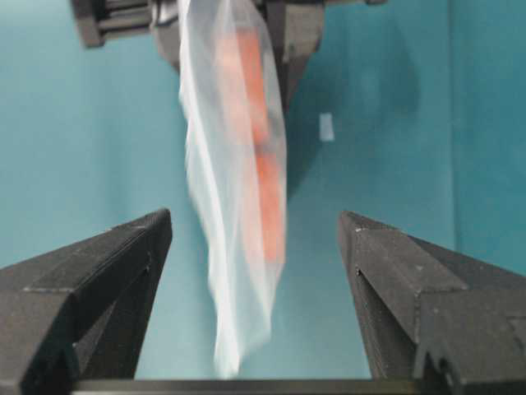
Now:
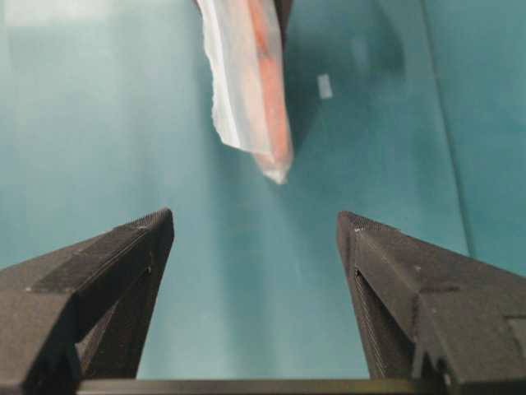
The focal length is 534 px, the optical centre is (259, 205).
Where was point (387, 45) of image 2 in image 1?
[402, 82]
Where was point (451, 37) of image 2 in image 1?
[475, 77]
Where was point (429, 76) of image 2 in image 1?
[444, 122]
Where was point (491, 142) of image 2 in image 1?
[499, 199]
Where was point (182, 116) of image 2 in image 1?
[166, 150]
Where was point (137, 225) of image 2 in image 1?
on the gripper
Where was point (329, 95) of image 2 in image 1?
[331, 137]
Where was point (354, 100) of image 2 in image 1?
[359, 144]
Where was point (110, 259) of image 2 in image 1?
on the gripper
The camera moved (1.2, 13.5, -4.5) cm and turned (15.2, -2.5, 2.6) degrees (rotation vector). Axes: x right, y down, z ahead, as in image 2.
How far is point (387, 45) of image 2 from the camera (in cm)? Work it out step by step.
In image 1: (402, 82)
Lens distortion: small
With the camera's turn undone = (402, 82) rotated by (-15.2, 2.5, -2.6) degrees = (421, 218)
Disparity in y = 218 − 45 = 173 px
Pixels from centre = 218 − 205 = 13 px
Depth = (focal length × move down − pixels from centre × move ahead) ÷ disparity = (534 × 13.5 − 13 × (-4.5)) ÷ 173 = (7209 − (-58.5)) ÷ 173 = 7267.5 ÷ 173 = 42.0 cm
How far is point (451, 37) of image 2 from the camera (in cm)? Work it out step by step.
In image 1: (475, 77)
Lens distortion: small
With the camera's turn undone = (475, 77) rotated by (-15.2, 2.5, -2.6) degrees = (493, 210)
Disparity in y = 210 − 37 = 173 px
Pixels from centre = 210 − 205 = 5 px
Depth = (focal length × move down − pixels from centre × move ahead) ÷ disparity = (534 × 13.5 − 5 × (-4.5)) ÷ 173 = (7209 − (-22.5)) ÷ 173 = 7231.5 ÷ 173 = 41.8 cm
